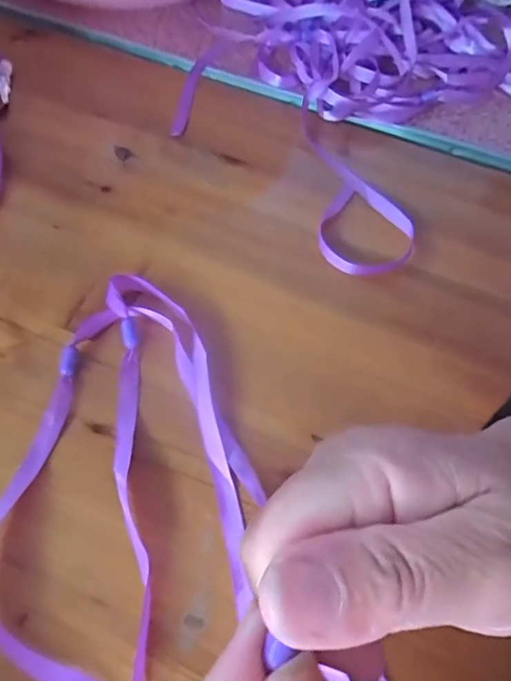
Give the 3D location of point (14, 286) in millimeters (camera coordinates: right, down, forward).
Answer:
(-140, -31, 287)

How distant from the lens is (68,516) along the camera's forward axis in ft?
0.732

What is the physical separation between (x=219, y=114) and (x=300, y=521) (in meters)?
0.360

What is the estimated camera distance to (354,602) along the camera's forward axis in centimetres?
10.5

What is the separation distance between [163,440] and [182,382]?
0.102 ft

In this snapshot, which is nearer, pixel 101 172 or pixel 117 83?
pixel 101 172

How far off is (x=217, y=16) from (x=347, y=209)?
0.927 ft

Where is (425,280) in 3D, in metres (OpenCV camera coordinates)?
(0.107, -0.038, 0.312)

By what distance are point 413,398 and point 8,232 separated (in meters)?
0.263

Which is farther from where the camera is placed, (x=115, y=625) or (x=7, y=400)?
(x=7, y=400)

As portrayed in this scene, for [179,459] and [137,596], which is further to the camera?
[179,459]

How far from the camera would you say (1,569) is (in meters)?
0.209

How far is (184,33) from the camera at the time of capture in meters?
0.454

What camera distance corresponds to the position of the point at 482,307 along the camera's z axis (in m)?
0.303

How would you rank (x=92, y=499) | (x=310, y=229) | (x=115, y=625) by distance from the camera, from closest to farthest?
(x=115, y=625) → (x=92, y=499) → (x=310, y=229)

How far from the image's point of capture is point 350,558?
0.361 ft

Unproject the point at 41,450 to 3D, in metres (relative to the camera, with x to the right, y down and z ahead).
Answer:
(-0.102, 0.052, 0.234)

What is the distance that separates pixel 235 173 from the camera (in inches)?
14.04

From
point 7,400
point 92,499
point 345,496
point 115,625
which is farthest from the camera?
point 7,400

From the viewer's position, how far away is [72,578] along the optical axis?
0.211 meters

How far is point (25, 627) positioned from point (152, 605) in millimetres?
50

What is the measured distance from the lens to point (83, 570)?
21.3cm

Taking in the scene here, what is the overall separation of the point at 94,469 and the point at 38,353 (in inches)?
2.94
